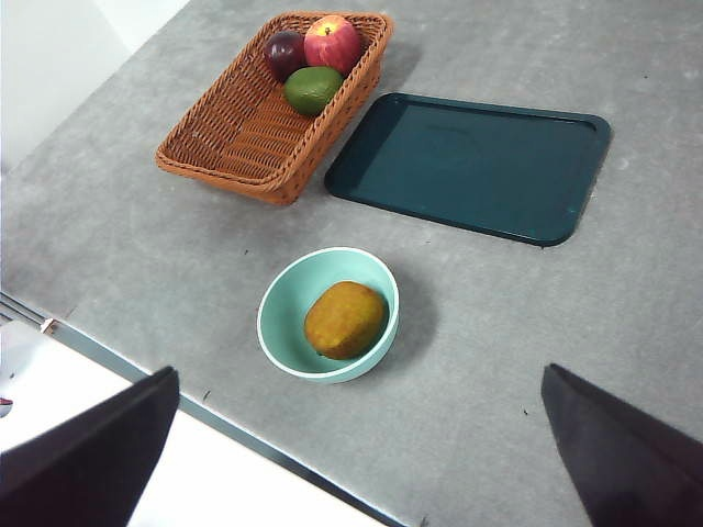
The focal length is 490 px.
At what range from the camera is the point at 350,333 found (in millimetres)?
401

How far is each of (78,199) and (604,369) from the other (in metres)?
0.656

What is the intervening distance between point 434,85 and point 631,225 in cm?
29.2

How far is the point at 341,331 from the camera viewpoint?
0.400 meters

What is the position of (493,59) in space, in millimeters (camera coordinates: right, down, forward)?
(161, -245, 602)

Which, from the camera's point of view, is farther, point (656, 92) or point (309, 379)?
point (656, 92)

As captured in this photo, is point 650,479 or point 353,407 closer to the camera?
point 650,479

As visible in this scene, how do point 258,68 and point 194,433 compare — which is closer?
point 194,433

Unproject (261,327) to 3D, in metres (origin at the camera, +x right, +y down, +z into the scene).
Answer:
(-0.081, 0.054, 0.406)

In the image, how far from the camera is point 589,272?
41.6cm

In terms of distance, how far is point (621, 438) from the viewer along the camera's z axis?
90mm

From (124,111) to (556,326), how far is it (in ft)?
2.292

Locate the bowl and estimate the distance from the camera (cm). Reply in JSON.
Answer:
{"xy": [281, 342], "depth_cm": 41.7}

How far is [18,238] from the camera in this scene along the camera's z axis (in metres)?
0.658

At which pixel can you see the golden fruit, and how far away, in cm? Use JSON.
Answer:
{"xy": [344, 318], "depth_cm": 40.3}

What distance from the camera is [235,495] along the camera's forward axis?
0.392m

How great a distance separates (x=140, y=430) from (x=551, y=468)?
0.316m

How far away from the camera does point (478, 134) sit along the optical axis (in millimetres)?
534

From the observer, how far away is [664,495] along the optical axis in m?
0.080
